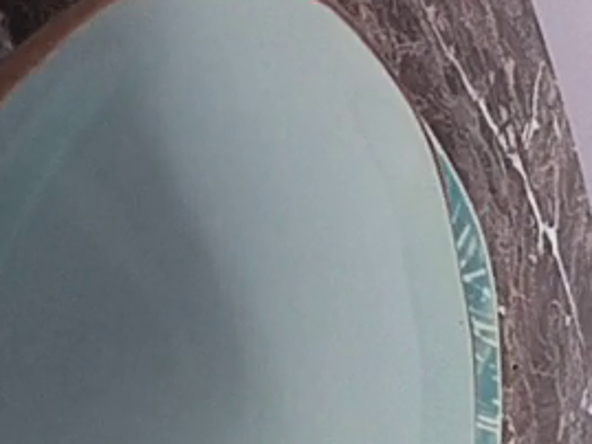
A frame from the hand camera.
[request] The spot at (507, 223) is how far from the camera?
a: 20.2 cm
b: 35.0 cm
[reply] b
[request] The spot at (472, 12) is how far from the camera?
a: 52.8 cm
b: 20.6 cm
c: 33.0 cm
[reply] c
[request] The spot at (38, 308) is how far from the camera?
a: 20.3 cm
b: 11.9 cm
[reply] b
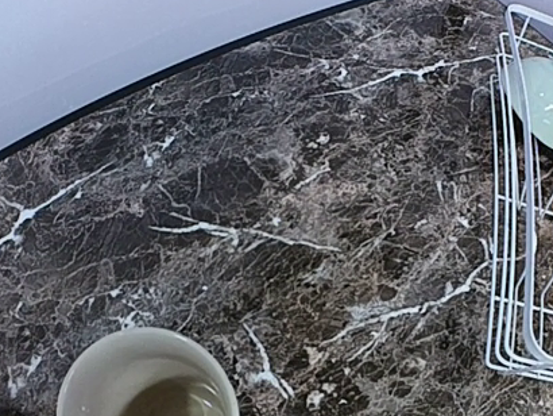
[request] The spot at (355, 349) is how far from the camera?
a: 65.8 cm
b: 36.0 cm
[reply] b
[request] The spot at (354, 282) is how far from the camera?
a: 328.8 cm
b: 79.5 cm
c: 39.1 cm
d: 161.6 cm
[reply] c
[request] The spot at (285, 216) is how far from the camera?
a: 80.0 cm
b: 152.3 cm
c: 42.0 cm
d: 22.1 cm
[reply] c
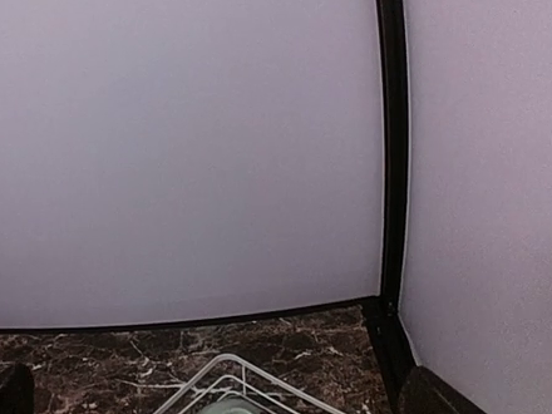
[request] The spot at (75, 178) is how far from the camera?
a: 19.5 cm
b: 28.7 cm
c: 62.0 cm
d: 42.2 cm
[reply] c
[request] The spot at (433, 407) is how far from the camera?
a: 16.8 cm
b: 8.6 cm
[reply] b
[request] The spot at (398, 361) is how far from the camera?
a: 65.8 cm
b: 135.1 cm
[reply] a
